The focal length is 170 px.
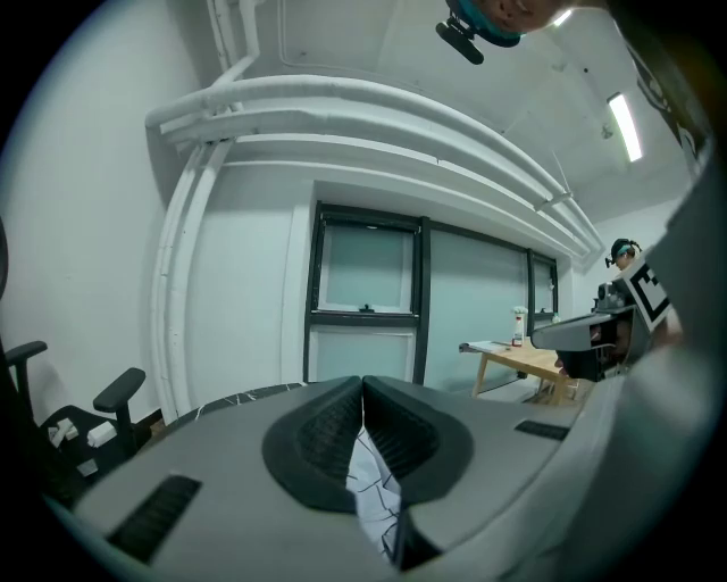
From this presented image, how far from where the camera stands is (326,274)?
1.299 m

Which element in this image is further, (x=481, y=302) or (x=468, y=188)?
(x=481, y=302)

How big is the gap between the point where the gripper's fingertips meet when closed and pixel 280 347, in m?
0.942

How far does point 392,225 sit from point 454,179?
63.5 cm

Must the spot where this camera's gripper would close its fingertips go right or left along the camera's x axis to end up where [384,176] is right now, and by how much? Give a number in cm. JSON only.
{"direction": "right", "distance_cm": 15.1}

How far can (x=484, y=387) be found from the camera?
149.9cm

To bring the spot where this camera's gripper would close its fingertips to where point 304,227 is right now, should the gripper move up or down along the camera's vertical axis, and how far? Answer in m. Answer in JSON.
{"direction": "up", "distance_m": 0.407}

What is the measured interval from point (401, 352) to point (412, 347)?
106 millimetres

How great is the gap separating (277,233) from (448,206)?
1.219m

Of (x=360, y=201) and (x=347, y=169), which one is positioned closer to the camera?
(x=347, y=169)

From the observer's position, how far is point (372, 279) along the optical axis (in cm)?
135.9

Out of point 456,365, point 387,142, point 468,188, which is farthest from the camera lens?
point 456,365

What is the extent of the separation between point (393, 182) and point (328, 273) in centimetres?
81.8

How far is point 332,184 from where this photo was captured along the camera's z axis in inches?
40.32

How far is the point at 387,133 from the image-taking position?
760 millimetres

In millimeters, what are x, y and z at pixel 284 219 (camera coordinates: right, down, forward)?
(-460, -409, 931)

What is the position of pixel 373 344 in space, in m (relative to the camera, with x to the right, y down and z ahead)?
(0.091, 0.452, 1.322)

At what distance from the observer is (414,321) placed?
52.49 inches

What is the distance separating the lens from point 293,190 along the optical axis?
94.9cm

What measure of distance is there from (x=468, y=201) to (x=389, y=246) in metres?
0.776

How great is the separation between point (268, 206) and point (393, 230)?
95.4 centimetres

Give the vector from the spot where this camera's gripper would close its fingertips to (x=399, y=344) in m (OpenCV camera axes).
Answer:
(0.302, 0.416, 1.248)

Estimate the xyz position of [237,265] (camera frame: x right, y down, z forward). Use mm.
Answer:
(-718, -133, 864)

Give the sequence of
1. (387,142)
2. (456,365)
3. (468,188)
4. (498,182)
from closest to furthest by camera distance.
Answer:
(387,142) → (498,182) → (468,188) → (456,365)

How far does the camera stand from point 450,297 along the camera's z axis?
4.730ft

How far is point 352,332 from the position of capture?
1.297m

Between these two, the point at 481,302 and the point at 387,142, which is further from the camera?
the point at 481,302
